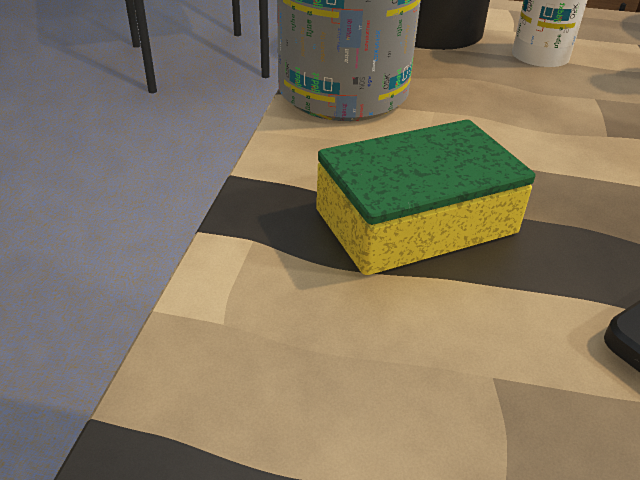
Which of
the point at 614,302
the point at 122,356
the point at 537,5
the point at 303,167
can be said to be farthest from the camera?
the point at 122,356

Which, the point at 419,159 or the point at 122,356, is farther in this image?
the point at 122,356

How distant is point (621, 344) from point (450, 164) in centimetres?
10.8

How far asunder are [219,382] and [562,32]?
1.205 ft

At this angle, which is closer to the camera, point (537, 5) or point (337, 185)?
point (337, 185)

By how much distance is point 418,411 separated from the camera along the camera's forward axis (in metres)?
0.233

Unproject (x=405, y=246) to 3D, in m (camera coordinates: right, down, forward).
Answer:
(0.039, 0.003, 0.285)

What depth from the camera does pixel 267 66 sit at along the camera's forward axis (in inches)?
82.64

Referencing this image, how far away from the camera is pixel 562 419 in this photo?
0.232m

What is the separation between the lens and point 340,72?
1.223 feet

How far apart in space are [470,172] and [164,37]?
7.540ft

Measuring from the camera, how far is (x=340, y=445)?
0.221 meters

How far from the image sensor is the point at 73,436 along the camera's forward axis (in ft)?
3.464

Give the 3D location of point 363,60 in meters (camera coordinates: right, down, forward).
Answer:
(0.026, -0.106, 0.369)

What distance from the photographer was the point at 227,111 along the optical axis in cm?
193.8

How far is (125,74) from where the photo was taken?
2117mm

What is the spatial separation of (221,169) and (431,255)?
1442 mm
